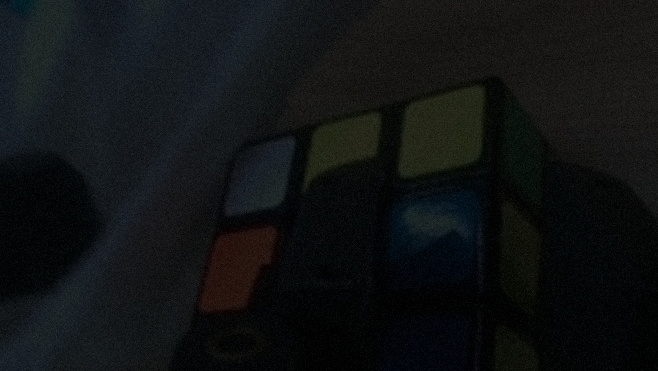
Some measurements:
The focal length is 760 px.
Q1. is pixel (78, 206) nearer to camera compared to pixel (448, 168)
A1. no

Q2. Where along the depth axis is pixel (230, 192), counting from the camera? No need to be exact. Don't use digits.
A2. twelve centimetres

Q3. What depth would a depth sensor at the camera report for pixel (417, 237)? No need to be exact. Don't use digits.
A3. nine centimetres

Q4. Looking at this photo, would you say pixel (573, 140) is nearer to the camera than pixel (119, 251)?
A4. no

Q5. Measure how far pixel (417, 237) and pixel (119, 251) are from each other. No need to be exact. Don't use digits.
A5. six centimetres

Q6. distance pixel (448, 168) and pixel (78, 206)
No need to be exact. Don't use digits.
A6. seven centimetres

